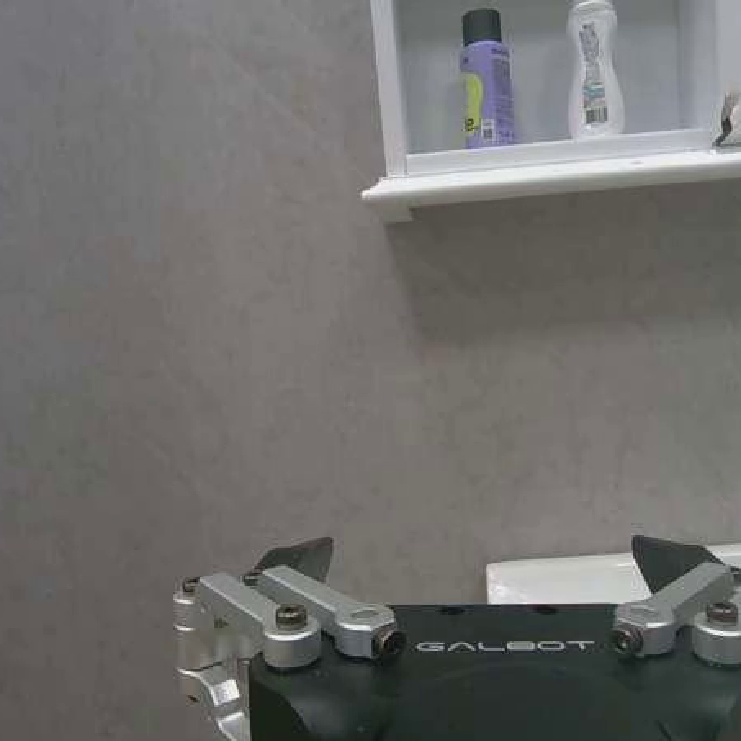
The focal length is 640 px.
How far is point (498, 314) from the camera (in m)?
0.657
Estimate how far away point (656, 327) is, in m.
0.653
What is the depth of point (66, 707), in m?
0.746
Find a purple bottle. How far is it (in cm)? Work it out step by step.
Pixel: (486, 58)
Opposite edges: (463, 79), (510, 76)
Apparent span = √((510 − 463)² + (79 − 76)²) = 47 px
True span ≈ 4.1 cm
Distance from the camera = focal length × true span ÷ apparent span = 640 × 4.1 ÷ 47 = 55.8 cm
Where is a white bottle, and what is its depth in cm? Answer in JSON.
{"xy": [596, 102], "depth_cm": 55.0}
